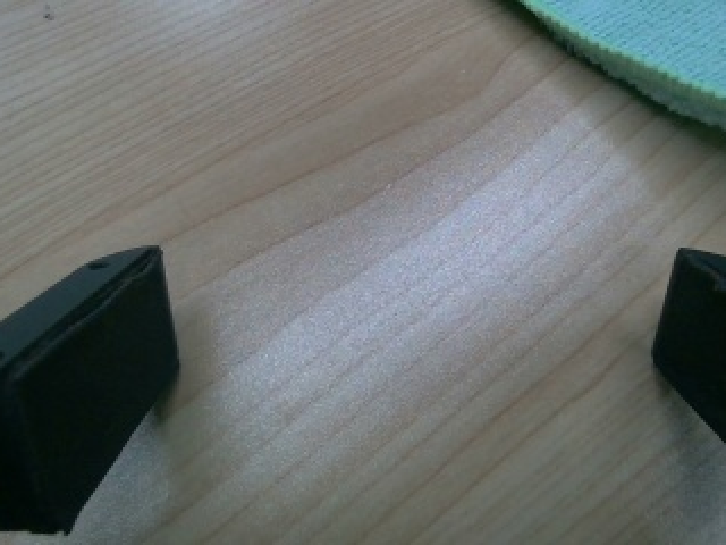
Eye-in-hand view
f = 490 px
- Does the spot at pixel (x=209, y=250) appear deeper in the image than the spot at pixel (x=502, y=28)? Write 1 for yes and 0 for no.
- 0
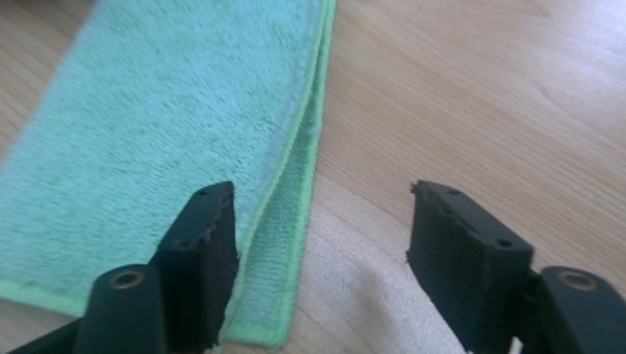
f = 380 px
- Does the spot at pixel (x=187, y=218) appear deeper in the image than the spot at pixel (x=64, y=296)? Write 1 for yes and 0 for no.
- 0
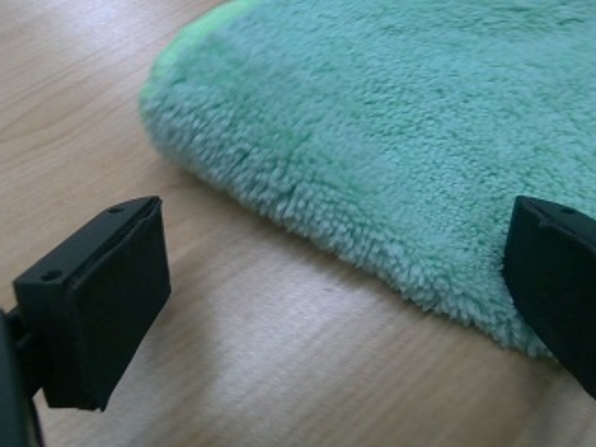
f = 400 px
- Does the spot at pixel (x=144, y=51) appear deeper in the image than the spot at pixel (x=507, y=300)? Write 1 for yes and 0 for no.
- 1
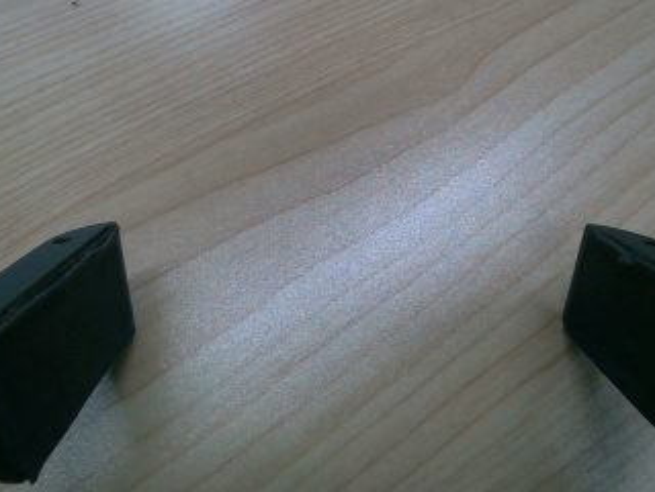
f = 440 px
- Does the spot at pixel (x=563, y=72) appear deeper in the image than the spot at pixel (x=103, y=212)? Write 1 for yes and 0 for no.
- 1
